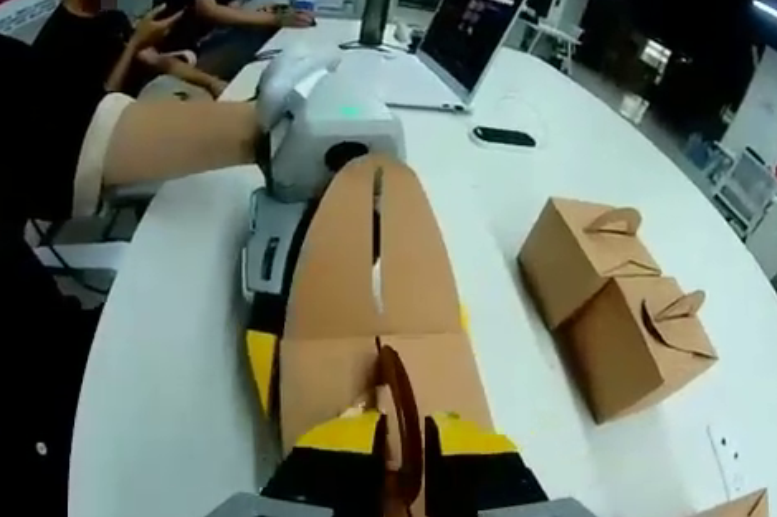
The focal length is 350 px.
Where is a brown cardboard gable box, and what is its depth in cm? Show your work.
Position in the image: (338, 322)
Edges: (289, 308), (454, 287)
Size in the image = √((454 - 289)² + (308 - 287)²) = 166 px
Real size ≈ 8.3 cm
Distance = focal length · real size / size in the image = 350 · 8.3 / 166 = 17.5 cm
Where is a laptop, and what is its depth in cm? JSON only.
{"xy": [440, 76], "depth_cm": 68.6}
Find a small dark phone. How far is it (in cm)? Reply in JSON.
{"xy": [488, 134], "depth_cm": 53.8}
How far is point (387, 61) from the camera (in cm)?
74.8
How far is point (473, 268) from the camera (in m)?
0.334
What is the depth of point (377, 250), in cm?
16.9
